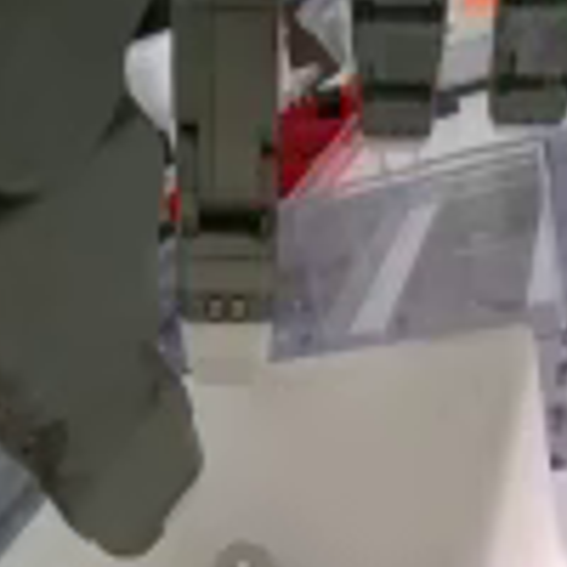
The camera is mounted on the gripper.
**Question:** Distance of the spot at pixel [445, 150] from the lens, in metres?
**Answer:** About 0.779 m from the camera.

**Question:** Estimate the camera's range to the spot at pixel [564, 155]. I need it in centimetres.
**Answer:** About 45.2 cm from the camera.

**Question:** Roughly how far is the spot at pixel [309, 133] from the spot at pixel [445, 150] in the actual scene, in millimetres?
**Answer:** Close to 214 mm.

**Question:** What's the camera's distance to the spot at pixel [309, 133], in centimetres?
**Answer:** I'd estimate 94.6 cm.

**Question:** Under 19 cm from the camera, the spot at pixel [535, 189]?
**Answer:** no

